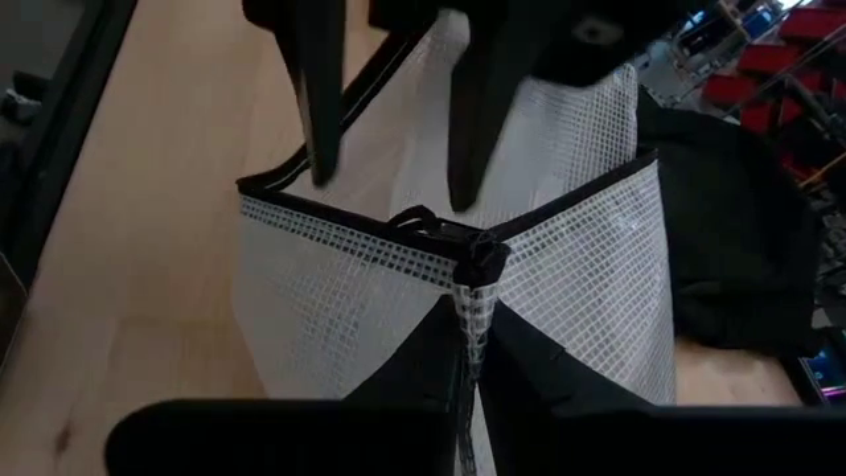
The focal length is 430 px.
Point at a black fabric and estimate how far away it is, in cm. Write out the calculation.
Location: (738, 216)
Edges: (717, 119), (762, 350)
Span in the image = sqrt((762 - 717)^2 + (350 - 119)^2) = 235 px
Real span ≈ 29.1 cm
Depth = focal length * real span / span in the image = 430 * 29.1 / 235 = 53.2 cm
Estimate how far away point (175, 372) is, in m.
0.19
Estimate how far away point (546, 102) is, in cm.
19.9
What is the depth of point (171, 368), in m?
0.19
